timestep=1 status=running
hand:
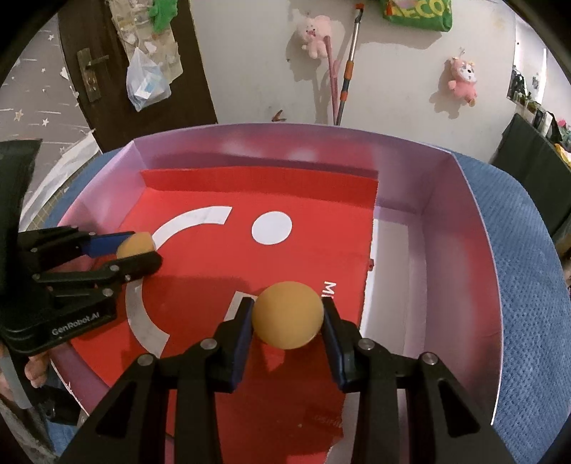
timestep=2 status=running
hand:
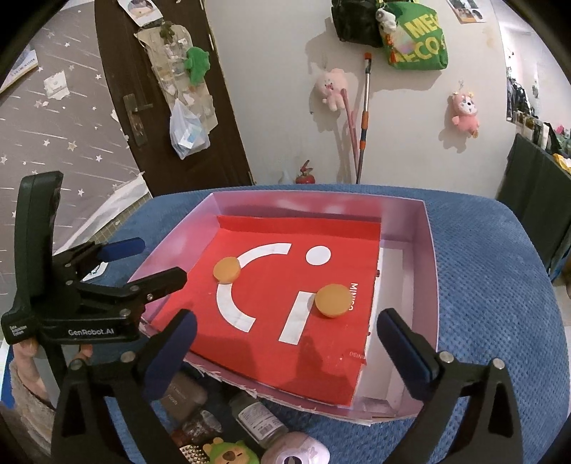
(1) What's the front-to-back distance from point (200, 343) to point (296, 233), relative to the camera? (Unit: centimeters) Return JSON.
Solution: {"result_cm": 9.7}
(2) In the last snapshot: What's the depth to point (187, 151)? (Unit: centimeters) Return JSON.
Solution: {"result_cm": 87.4}
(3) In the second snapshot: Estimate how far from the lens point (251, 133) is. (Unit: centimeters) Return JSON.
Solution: {"result_cm": 133.3}
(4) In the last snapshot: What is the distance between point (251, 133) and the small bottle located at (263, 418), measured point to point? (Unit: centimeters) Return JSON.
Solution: {"result_cm": 152.4}
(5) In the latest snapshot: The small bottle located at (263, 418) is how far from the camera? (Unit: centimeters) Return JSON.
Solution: {"result_cm": 13.3}
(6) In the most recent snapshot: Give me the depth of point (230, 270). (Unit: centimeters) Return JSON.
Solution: {"result_cm": 27.3}
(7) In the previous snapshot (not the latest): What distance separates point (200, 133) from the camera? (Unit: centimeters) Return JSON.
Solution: {"result_cm": 16.6}
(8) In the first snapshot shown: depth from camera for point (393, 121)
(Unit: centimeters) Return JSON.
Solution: {"result_cm": 93.8}
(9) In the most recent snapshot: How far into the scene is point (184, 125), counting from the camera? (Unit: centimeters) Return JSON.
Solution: {"result_cm": 82.6}
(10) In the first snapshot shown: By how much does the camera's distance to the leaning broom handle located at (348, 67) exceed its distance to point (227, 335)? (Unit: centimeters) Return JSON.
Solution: {"result_cm": 60.9}
